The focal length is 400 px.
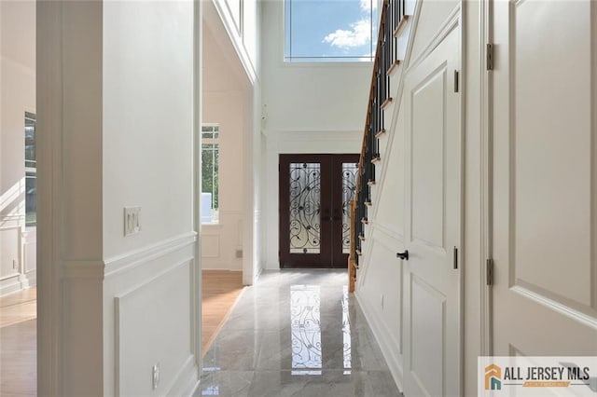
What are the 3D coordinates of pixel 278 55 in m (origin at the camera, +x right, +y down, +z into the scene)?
(-0.36, -2.54, 7.04)

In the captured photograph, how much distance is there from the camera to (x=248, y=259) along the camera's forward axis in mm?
5762

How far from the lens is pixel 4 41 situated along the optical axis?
464 cm

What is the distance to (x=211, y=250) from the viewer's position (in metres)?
6.91

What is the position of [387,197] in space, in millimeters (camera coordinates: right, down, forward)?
(724, -11, 3221)

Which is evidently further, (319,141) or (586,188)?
(319,141)

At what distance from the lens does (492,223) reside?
1460 mm

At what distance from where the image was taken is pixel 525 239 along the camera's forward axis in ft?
4.13

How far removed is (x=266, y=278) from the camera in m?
6.29

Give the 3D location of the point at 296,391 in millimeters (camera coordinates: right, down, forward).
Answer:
(-15, 1269, 2598)

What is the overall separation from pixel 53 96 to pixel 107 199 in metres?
0.42

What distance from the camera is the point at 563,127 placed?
1078 mm

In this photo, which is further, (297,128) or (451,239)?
(297,128)

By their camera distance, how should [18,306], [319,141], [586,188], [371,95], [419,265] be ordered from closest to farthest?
[586,188]
[419,265]
[371,95]
[18,306]
[319,141]

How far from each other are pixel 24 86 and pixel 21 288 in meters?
2.78

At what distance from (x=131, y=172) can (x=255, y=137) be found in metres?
4.36

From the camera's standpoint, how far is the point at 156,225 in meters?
2.05

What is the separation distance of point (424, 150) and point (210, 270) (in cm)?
538

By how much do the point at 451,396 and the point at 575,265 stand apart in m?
1.05

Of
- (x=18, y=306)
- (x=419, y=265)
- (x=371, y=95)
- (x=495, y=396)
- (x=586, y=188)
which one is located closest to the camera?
(x=586, y=188)

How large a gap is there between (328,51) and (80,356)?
661cm

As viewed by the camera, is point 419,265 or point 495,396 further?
point 419,265

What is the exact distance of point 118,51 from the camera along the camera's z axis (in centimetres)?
164
